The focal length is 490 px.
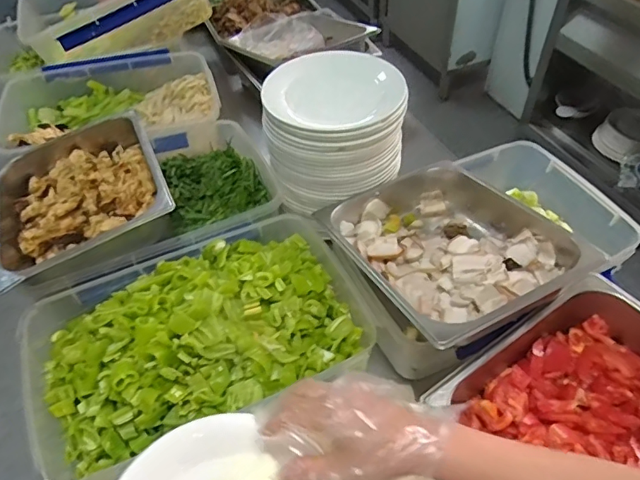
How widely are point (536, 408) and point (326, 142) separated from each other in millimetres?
481

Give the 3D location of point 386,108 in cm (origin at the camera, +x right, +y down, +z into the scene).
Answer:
(10.8, -21.2, 79.3)

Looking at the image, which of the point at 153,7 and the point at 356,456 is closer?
the point at 356,456

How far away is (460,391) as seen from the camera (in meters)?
0.663

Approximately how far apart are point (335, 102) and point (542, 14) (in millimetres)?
1782

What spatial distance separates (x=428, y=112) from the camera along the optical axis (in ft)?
9.174

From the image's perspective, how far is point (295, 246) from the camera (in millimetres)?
817

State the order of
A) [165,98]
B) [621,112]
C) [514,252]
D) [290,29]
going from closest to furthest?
[514,252] → [165,98] → [290,29] → [621,112]

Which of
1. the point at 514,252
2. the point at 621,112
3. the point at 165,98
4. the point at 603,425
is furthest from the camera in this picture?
the point at 621,112

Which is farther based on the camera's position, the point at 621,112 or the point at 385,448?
the point at 621,112

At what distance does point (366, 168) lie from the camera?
0.829m

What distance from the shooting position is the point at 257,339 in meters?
0.656

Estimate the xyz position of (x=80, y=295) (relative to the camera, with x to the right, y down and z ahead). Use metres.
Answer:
(-0.359, 0.084, 0.738)

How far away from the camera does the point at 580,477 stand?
369 mm

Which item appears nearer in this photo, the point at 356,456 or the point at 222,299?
the point at 356,456

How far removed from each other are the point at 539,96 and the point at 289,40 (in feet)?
4.555

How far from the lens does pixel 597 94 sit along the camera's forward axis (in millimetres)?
1868

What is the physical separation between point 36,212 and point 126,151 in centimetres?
19.1

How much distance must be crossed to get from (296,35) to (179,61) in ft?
0.999

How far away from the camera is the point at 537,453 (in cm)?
38.1

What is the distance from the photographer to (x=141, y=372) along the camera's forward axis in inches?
24.35

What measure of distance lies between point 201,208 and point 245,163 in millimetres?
152

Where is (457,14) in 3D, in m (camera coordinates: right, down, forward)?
(0.698, -1.144, 2.493)
